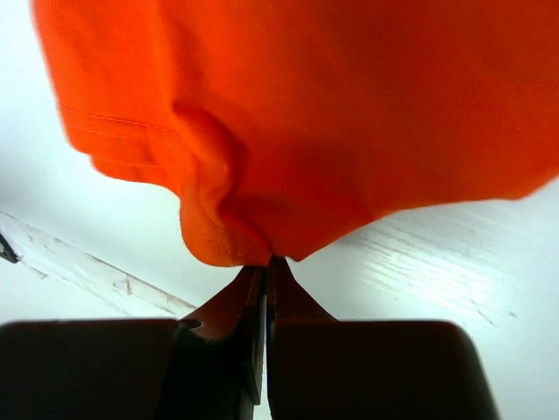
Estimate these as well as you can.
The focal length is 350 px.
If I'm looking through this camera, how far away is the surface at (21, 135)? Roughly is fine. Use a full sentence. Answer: In this image, the depth of the surface at (21, 135) is roughly 8 in.
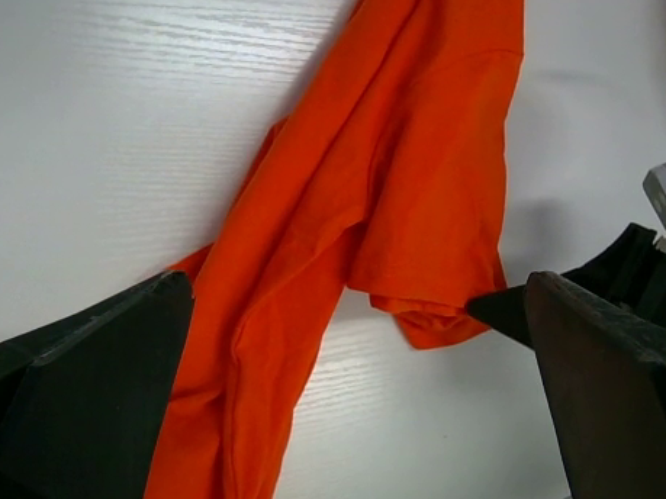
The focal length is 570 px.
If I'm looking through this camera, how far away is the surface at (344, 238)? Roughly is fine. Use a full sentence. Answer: In this image, the depth of the surface at (344, 238) is roughly 13 in.
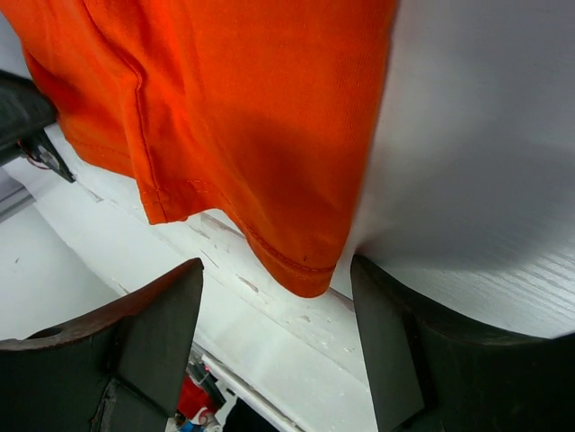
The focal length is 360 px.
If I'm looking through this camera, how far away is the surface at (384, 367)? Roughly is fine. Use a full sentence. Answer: In this image, the depth of the surface at (384, 367) is roughly 4 in.
